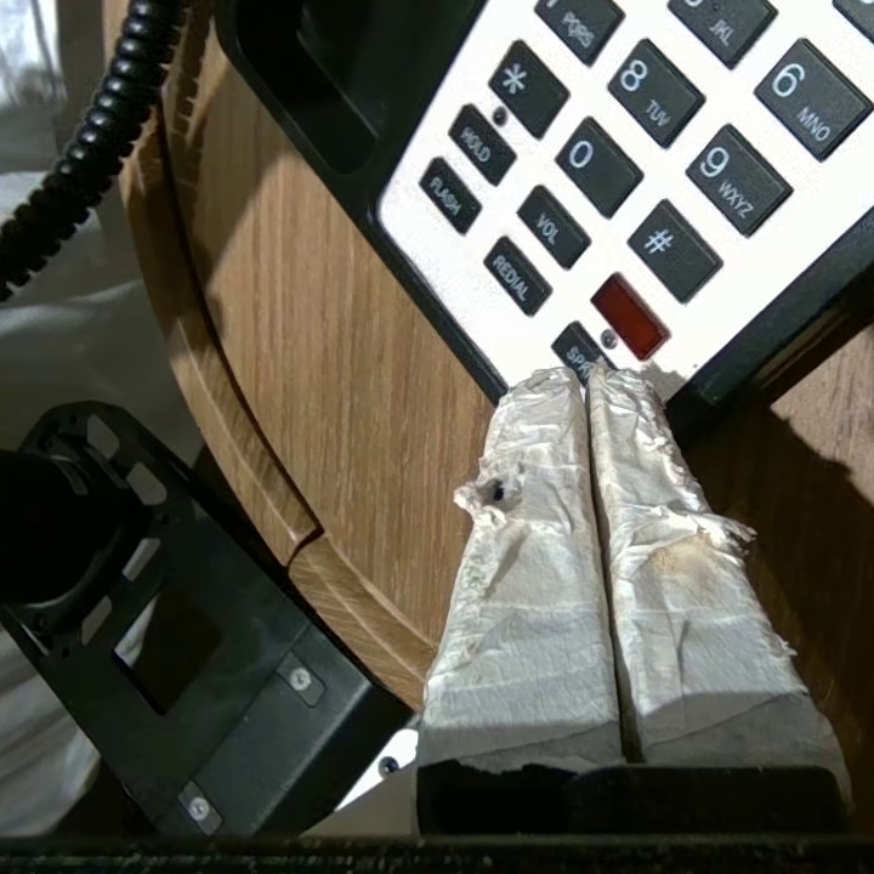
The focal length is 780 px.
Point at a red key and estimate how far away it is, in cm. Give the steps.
Position in the image: (631, 317)
Opposite edges: (602, 285), (656, 348)
Apparent span = sqrt((656 - 602)**2 + (348 - 285)**2) = 83 px
True span ~ 1.5 cm
Depth = focal length * true span / apparent span = 780 * 1.5 / 83 = 14.1 cm
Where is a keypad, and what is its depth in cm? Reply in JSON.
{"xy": [656, 159], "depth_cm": 13.0}
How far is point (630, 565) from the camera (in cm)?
8.6
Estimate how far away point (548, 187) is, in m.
0.14
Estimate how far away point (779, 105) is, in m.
0.12
